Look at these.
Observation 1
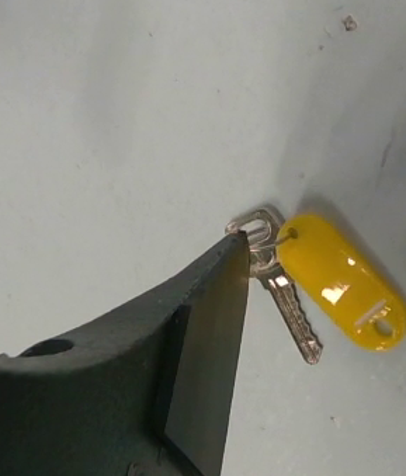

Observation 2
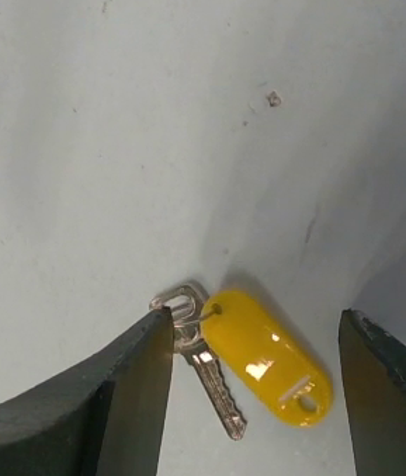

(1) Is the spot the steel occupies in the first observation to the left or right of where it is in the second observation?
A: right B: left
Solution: A
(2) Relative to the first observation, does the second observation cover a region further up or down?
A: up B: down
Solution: A
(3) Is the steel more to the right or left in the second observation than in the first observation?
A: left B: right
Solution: A
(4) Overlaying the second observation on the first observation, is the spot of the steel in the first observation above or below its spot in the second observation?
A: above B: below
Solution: A
